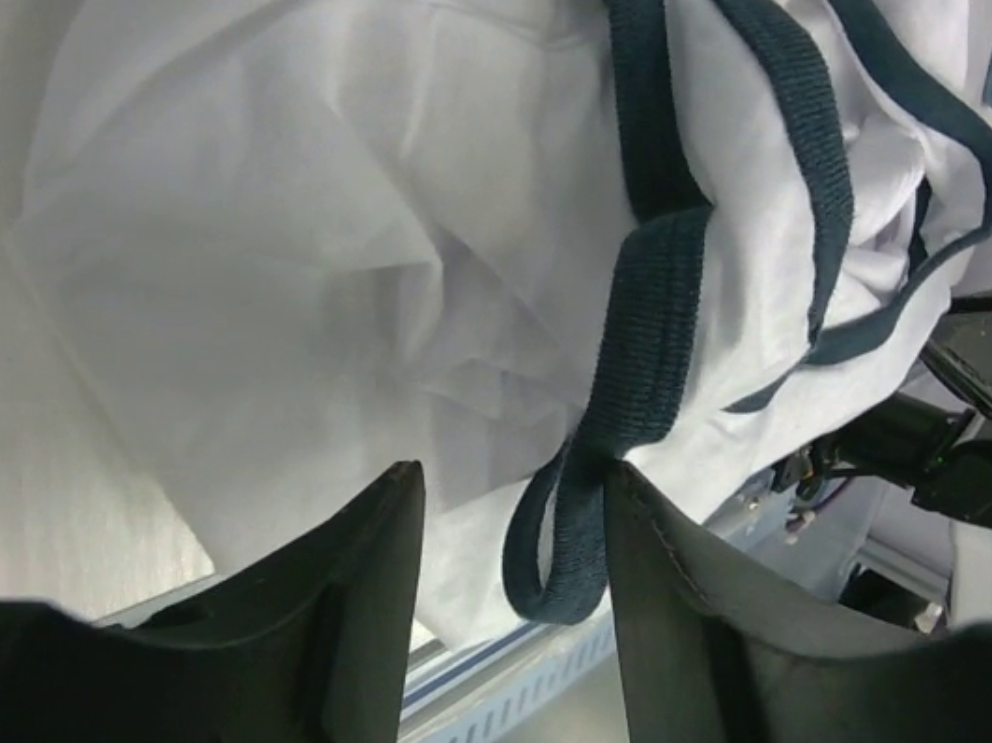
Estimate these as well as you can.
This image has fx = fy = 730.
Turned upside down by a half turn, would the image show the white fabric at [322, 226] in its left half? no
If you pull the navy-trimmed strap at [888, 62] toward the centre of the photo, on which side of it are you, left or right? left
